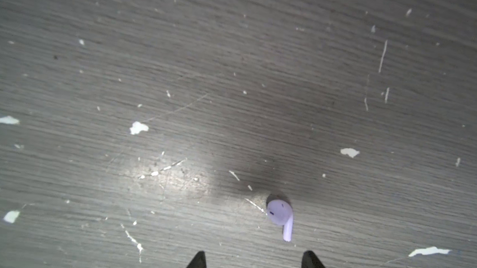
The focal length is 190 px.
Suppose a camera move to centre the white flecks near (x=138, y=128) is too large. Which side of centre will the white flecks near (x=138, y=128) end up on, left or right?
Right
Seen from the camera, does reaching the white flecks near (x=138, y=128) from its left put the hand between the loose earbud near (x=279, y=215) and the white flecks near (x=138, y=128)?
No
